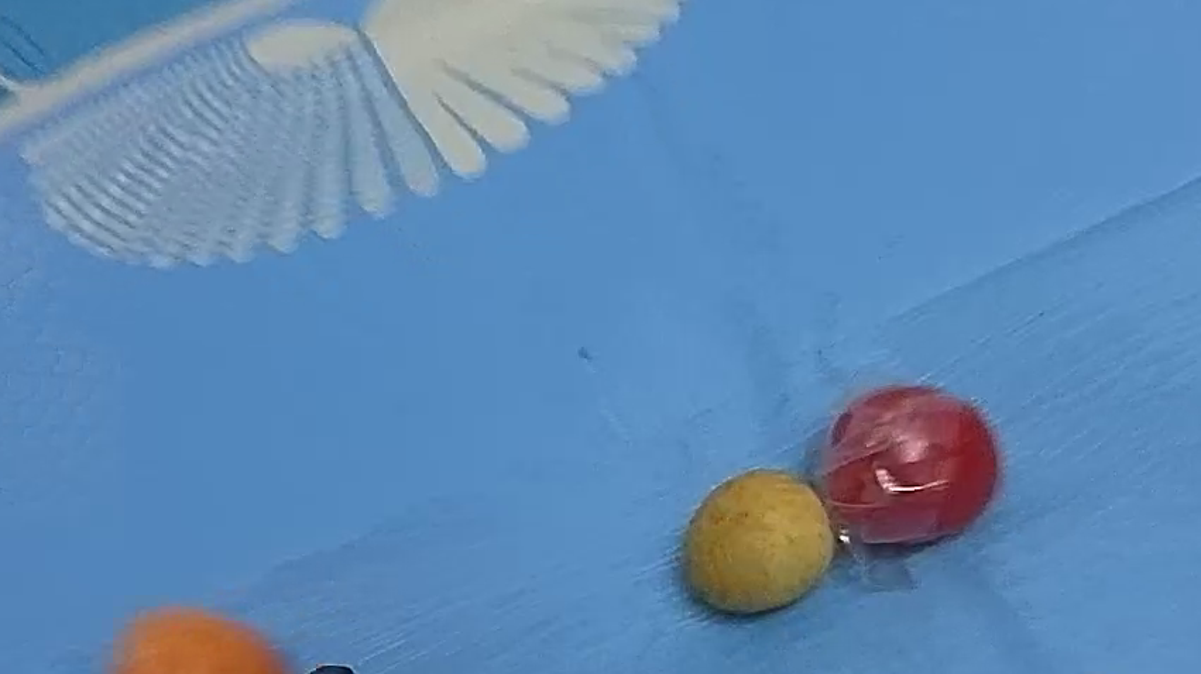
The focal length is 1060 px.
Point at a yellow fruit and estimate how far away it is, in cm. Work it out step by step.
Position in the image: (758, 543)
Edges: (686, 578), (825, 509)
Size in the image = sqrt((825 - 686)^2 + (578 - 509)^2) = 155 px
True size: about 2.7 cm
Distance from the camera = focal length * true size / size in the image = 1060 * 2.7 / 155 = 18.5 cm
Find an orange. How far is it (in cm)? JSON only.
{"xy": [185, 670], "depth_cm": 16.6}
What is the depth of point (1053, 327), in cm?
20.9
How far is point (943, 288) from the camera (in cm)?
22.1
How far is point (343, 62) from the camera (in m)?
0.339
